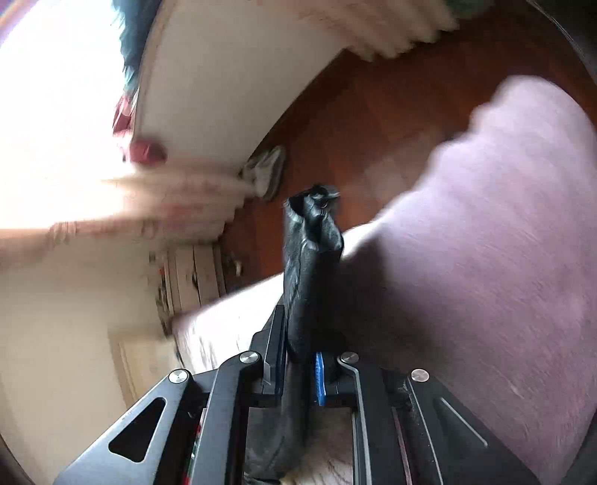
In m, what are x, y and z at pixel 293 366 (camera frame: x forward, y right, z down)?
(0.089, -0.003, 0.048)

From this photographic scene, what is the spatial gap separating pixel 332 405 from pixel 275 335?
0.037m

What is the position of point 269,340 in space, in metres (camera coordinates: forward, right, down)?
(0.087, -0.012, 0.035)

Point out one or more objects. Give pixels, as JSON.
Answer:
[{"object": "purple bed cover", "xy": [485, 261]}, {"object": "brown wooden floor", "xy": [373, 123]}, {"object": "black sleeve cuff", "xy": [309, 257]}]

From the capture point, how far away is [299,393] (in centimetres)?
8.9

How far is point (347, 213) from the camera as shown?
0.740 metres

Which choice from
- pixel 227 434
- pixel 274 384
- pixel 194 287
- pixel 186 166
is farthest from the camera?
pixel 194 287

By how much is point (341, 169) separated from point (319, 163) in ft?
0.376

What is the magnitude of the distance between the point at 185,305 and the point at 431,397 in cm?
148.4

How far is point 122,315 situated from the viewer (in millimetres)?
1203

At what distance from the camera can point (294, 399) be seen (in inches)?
3.50

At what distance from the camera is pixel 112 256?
127.9cm

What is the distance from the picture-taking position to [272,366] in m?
0.073

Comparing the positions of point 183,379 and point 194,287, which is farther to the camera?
point 194,287

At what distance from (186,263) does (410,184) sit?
1.366m

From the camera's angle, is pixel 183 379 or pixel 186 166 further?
pixel 186 166

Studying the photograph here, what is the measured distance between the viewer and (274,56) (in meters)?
0.545

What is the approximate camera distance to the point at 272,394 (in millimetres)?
64
